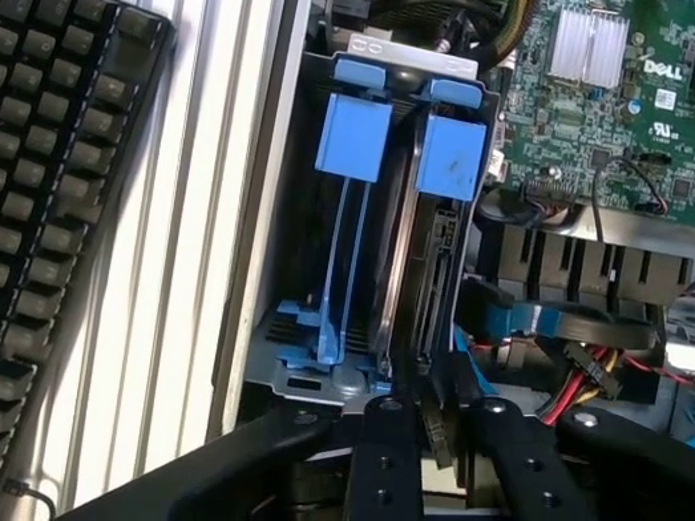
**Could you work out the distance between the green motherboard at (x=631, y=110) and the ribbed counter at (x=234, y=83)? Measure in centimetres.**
24.7 cm.

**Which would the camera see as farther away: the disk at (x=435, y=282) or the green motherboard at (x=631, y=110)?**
The green motherboard.

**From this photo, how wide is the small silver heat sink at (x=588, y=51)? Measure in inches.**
1.7 in.

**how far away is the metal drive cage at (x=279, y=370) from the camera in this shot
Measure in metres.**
0.194 m.

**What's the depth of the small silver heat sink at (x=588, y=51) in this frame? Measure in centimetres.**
31.6 cm.

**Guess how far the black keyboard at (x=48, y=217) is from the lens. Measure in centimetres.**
28.7 cm.

